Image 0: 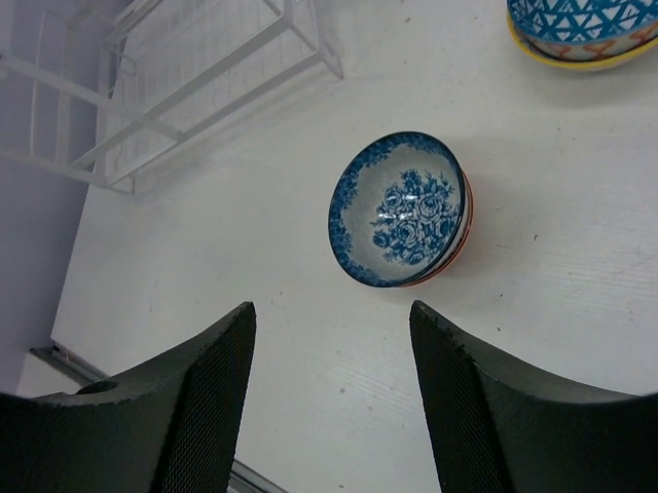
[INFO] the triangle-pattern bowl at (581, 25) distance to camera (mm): 291
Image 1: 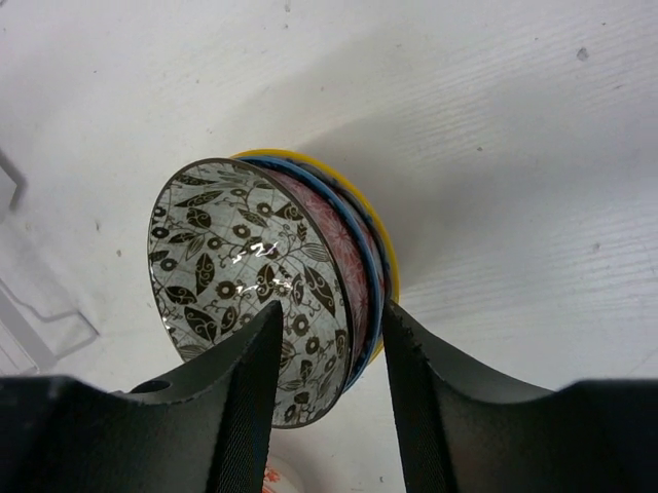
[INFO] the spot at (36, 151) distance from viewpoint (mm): 310
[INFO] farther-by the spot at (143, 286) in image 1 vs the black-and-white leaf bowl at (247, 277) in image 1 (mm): 101
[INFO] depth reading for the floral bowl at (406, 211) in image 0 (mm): 341
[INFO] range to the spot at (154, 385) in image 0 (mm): 73
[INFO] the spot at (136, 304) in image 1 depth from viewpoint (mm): 319
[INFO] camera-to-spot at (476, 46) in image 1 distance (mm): 176
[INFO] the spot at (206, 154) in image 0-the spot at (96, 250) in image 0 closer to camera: spot at (206, 154) in image 0
